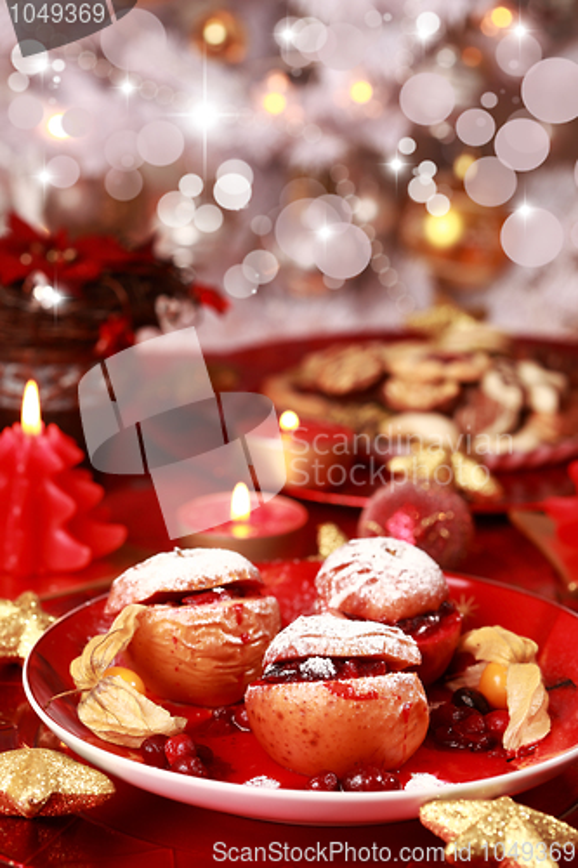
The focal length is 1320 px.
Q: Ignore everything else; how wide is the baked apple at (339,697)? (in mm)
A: approx. 67 millimeters
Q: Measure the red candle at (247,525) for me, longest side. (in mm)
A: approx. 67 millimeters
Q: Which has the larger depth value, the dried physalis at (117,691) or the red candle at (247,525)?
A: the red candle
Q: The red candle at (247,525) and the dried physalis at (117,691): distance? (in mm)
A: approx. 216 millimeters
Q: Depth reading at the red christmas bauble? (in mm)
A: approx. 695 millimeters
